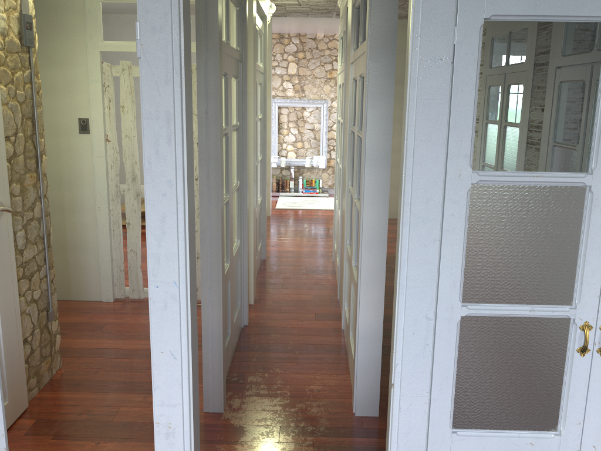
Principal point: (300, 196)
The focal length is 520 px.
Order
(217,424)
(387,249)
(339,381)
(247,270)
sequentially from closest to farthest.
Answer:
(217,424) → (339,381) → (247,270) → (387,249)

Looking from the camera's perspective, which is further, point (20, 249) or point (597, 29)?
point (20, 249)

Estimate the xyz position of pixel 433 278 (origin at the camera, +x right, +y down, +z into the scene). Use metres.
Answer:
(0.42, 0.26, 1.63)

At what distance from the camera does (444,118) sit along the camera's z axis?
1.54m

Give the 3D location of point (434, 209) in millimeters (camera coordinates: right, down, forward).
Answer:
(411, 40, 1593)

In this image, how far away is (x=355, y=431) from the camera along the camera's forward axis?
115 inches

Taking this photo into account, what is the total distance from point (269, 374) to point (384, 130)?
1.84m

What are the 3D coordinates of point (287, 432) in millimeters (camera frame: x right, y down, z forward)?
(-73, 1313, 2891)

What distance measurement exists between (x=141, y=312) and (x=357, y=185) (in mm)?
2317

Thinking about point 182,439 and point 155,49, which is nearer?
point 155,49

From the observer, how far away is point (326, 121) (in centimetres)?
983

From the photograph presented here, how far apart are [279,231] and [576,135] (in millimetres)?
5809

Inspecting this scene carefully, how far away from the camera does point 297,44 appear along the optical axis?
964cm

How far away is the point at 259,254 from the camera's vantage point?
5.55m

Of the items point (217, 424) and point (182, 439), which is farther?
point (217, 424)

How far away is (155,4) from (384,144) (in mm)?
1550

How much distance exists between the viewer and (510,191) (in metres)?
1.61

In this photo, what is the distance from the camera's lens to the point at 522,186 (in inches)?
63.1

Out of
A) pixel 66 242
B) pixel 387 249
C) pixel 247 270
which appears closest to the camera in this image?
pixel 247 270

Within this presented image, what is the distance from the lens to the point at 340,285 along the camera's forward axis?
4.70m

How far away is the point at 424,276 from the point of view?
1.63 meters

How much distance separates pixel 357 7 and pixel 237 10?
84 cm

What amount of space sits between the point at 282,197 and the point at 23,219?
6691 mm
